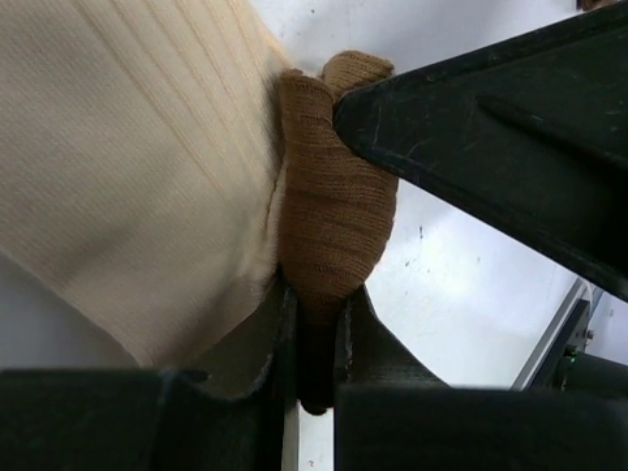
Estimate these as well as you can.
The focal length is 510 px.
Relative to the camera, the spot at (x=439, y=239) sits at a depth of 9.3 inches.
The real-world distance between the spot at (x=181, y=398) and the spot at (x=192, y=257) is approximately 3.7 inches.
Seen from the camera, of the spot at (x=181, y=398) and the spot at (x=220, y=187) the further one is the spot at (x=220, y=187).
